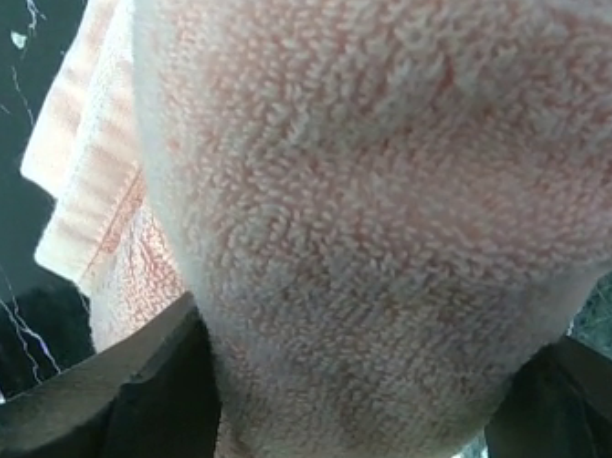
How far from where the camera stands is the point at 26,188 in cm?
26.2

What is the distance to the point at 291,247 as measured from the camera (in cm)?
9.5

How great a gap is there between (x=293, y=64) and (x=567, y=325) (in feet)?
0.189

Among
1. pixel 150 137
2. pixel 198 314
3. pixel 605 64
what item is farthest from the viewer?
pixel 198 314

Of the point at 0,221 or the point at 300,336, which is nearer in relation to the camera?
the point at 300,336

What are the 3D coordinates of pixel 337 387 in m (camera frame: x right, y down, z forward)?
(0.005, 0.024, 0.111)

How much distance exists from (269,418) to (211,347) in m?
0.016

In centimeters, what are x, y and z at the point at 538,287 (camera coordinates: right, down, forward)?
(3.1, 0.8, 9.2)

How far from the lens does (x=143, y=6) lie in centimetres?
9.0

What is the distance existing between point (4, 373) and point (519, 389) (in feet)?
0.962

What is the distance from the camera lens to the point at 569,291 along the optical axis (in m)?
0.095

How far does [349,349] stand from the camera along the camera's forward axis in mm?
105

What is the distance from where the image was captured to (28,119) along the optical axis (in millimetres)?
243

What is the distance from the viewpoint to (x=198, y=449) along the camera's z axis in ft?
0.395

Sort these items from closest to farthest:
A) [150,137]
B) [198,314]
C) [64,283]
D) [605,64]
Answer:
1. [605,64]
2. [150,137]
3. [198,314]
4. [64,283]

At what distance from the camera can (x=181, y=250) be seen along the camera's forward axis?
0.106m

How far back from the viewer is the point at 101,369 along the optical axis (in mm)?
99

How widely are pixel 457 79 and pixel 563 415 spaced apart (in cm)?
4.1

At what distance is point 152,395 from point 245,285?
0.063 feet

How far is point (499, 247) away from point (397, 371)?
2.8 centimetres

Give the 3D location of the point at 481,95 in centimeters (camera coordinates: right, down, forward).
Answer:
(1.9, -1.5, 7.7)

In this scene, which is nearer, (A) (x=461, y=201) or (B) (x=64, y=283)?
(A) (x=461, y=201)

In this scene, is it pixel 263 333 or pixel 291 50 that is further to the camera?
pixel 263 333
